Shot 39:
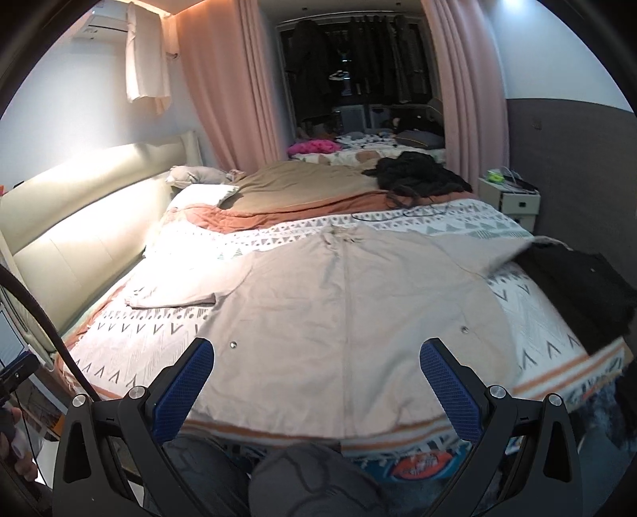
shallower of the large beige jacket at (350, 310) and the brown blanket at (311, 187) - The large beige jacket.
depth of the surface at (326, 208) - 1164 millimetres.
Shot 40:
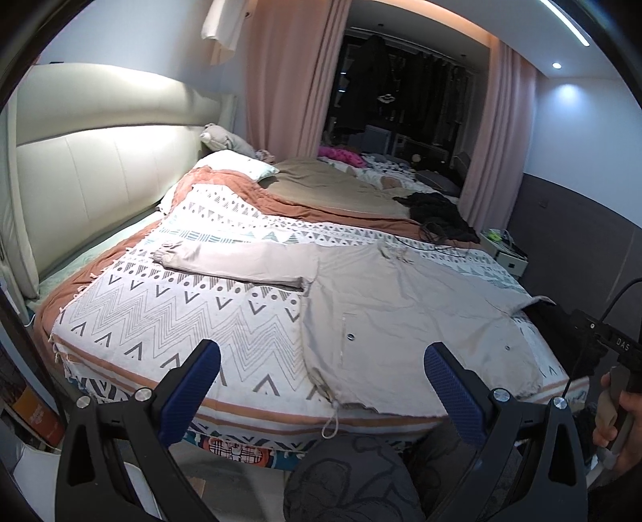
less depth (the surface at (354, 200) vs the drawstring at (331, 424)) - The drawstring at (331, 424).
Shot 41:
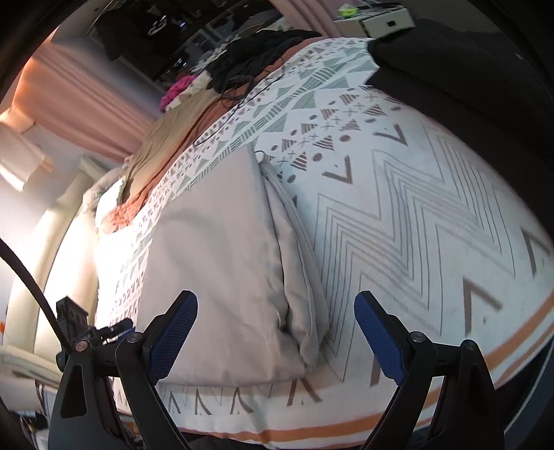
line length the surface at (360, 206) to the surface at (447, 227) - 89 millimetres.
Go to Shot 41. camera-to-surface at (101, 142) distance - 1292 millimetres.
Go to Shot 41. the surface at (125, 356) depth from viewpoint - 58 millimetres.
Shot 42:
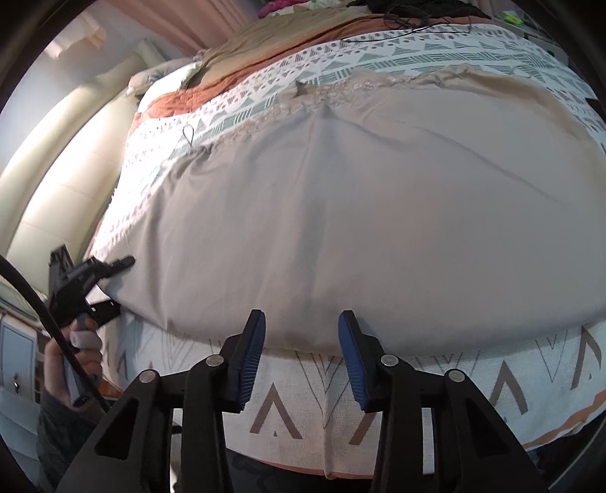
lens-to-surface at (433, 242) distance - 136 millimetres.
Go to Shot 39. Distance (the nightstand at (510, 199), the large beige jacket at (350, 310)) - 1552 millimetres.
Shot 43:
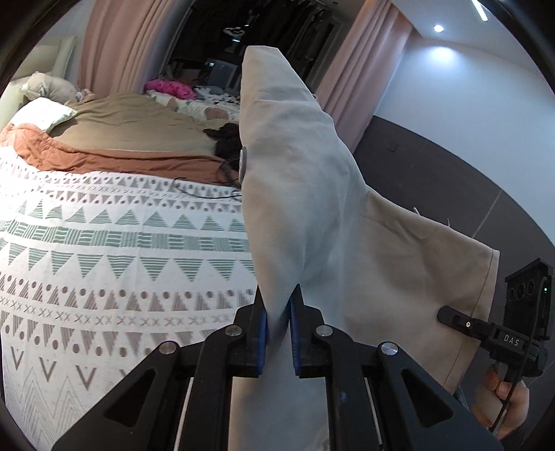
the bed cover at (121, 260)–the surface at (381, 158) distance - 1915 millimetres.
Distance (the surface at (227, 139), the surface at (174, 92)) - 833 millimetres.
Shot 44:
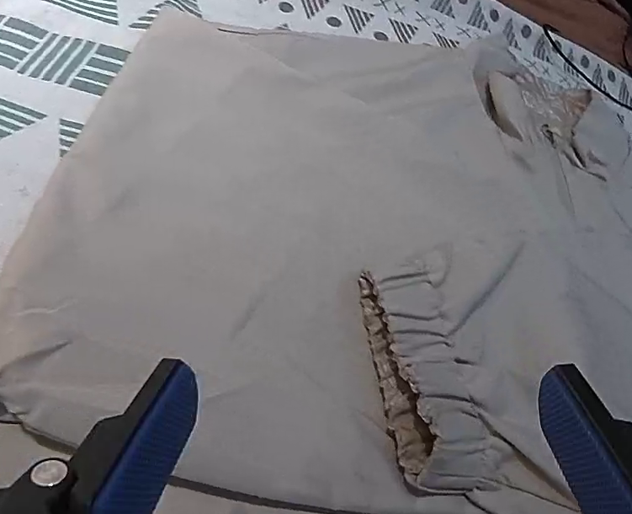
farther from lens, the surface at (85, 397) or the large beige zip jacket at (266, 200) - The large beige zip jacket at (266, 200).
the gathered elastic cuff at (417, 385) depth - 214 millimetres.
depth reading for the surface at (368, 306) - 250 millimetres.
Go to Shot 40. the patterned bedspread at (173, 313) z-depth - 444 millimetres.
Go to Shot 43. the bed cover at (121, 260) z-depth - 359 millimetres.
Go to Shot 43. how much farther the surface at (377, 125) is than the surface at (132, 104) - 786 millimetres.
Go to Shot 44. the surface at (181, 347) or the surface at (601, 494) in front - The surface at (601, 494).
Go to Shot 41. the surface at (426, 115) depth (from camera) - 203 millimetres.
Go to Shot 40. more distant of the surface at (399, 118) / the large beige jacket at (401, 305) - The surface at (399, 118).
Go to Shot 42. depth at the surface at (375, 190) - 168 millimetres.
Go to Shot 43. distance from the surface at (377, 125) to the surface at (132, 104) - 1971 millimetres.
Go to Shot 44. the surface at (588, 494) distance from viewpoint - 84 millimetres.
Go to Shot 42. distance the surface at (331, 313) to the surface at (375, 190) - 93 millimetres.
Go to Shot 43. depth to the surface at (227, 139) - 889 millimetres.
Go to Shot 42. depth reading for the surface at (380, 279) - 143 millimetres.
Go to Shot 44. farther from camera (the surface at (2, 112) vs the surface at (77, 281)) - The surface at (2, 112).
